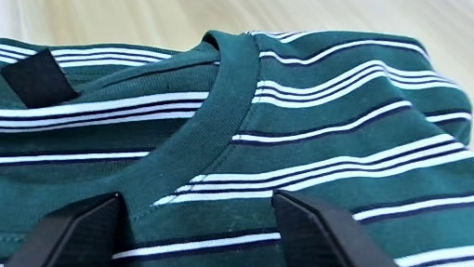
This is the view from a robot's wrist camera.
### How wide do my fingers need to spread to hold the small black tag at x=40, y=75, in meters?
roughly 0.019 m

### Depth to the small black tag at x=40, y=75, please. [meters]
Depth: 0.109 m.

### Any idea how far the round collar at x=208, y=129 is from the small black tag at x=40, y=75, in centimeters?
Approximately 6.8 cm.

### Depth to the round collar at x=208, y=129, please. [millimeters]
The round collar at x=208, y=129 sits about 115 mm away.

